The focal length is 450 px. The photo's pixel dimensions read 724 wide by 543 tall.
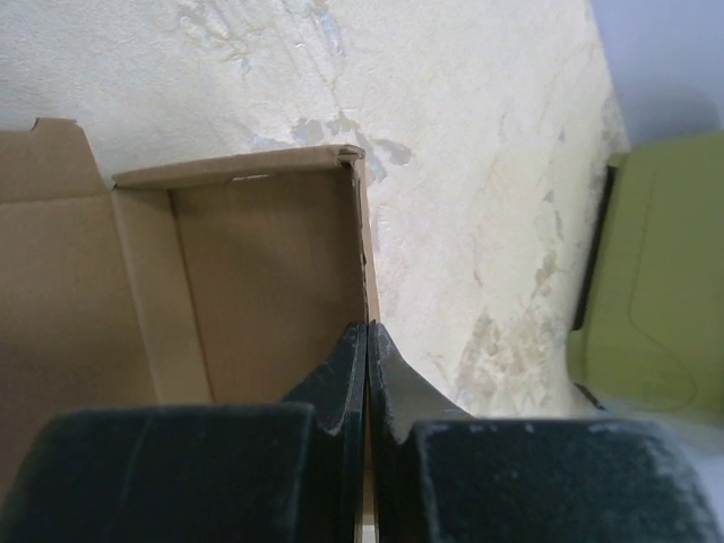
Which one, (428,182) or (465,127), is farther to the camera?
(465,127)

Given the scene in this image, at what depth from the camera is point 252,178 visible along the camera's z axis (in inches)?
5.95

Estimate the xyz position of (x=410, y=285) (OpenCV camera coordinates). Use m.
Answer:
(0.025, 0.005, 0.290)

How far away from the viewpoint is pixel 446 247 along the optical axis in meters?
0.316

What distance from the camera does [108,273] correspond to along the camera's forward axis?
148 mm

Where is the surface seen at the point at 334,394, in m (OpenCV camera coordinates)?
(-0.007, 0.022, 0.085)

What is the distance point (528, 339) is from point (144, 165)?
1.227 ft

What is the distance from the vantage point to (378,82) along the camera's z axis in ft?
0.833

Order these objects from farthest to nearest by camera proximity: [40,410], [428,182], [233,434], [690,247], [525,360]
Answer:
[690,247] → [525,360] → [428,182] → [40,410] → [233,434]

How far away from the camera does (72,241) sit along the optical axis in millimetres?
140

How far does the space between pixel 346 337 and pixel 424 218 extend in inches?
7.27

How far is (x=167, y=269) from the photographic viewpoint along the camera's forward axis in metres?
0.163

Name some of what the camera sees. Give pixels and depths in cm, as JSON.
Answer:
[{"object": "paper box", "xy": [255, 283], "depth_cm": 16.0}]

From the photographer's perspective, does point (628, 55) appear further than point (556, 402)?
Yes

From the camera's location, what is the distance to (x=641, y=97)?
1.947 ft

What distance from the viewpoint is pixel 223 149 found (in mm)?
187

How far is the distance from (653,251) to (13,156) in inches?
21.74

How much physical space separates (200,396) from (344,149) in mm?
111
